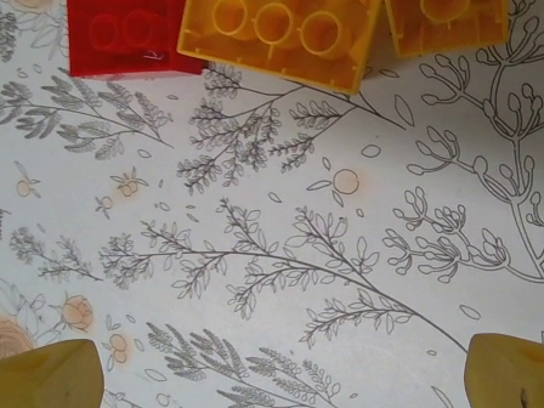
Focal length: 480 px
Working leftmost-first in the camera view, which should be grasped before the other, the small red brick near (129, 27) or the long orange-yellow brick near (281, 21)? the small red brick
Hauling the small red brick near (129, 27) over to the long orange-yellow brick near (281, 21), which side of the small red brick near (129, 27) is the leading side, right or left? right
